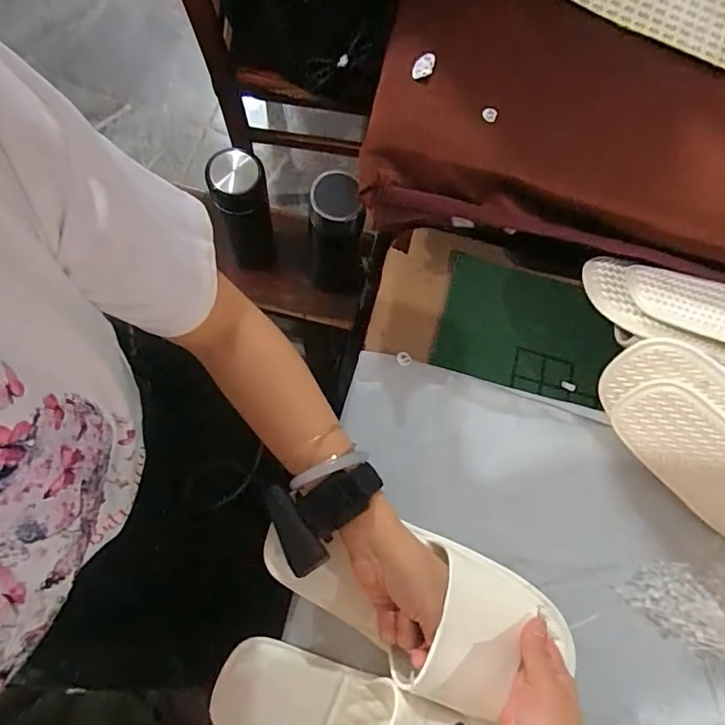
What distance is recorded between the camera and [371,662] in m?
0.405

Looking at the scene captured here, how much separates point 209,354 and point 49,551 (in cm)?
16.3

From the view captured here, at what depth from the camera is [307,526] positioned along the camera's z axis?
379 millimetres

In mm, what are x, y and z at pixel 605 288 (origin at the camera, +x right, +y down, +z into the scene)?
(221, -67, 447)

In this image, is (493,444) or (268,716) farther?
(493,444)

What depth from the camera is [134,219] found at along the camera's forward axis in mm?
270

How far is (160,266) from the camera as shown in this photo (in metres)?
0.287

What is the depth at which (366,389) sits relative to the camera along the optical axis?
0.465 meters

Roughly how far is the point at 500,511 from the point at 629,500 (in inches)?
4.95

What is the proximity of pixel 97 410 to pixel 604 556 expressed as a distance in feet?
1.407

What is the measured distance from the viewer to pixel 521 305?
49.9cm

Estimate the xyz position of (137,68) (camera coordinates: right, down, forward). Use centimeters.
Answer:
(-62.7, -81.9, 136.7)

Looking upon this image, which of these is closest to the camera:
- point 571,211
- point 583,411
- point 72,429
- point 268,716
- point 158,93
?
point 72,429

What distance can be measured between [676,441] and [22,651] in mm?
483

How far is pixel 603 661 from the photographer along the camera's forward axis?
1.405ft

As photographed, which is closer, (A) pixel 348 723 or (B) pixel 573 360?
(A) pixel 348 723

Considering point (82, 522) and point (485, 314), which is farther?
point (485, 314)

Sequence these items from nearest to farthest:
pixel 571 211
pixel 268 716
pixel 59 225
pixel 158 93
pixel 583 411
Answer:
pixel 59 225, pixel 268 716, pixel 571 211, pixel 583 411, pixel 158 93

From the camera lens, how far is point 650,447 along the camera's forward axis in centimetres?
44.1

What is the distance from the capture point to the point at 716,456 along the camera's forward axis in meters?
0.407

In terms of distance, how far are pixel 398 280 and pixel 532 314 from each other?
0.457 feet

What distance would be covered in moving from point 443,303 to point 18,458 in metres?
0.375

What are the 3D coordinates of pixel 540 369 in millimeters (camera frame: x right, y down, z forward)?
(175, 7, 483)
